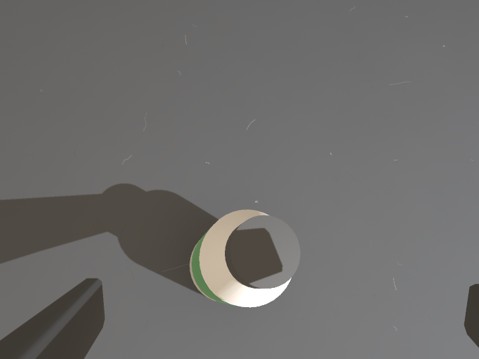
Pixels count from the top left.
In image space from the wrist cam, does the gripper go up or down toward the point at <414, 2>?
A: up
B: down

A

Is the point at <28, 9> rightward of where the gripper currently is?
A: No
B: Yes

A

Could you tell me the side and height adjustment to line the gripper up with the point at <464, 84>?
A: left 18.3 cm; up 7.0 cm
B: right 18.3 cm; down 7.0 cm
C: right 18.3 cm; up 7.0 cm
D: left 18.3 cm; down 7.0 cm

C

Find how much the point at <28, 9> is above or below the end effector axis, per the wrist camera.
A: down 11.9 cm
B: up 11.9 cm

B

Please report the left/right offset of the bottle from the gripper. In cm, please.

Left 1.1 cm

Left/right offset of the point at <414, 2> with respect to the end effector?
A: left 14.5 cm
B: right 14.5 cm

B

If the gripper moves 26 cm in the direction it points, is it still short of the point at <28, 9>, or not?
A: No
B: Yes

A

